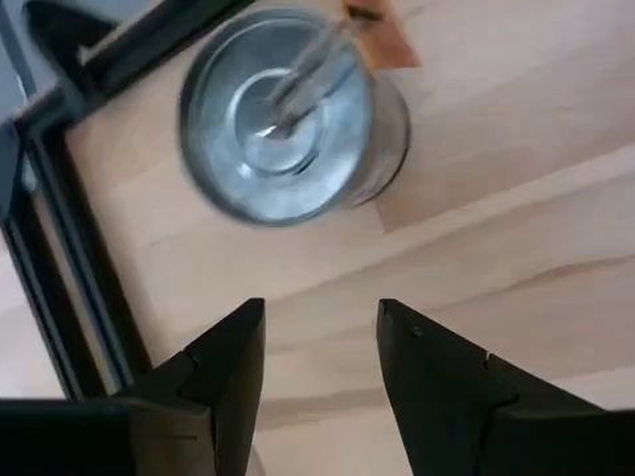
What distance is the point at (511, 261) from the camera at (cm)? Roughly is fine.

22

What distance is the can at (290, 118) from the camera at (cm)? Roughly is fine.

16

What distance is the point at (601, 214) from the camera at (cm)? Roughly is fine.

21

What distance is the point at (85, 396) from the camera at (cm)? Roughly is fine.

30

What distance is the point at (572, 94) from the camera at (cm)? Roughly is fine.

20

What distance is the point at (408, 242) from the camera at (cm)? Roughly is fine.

23

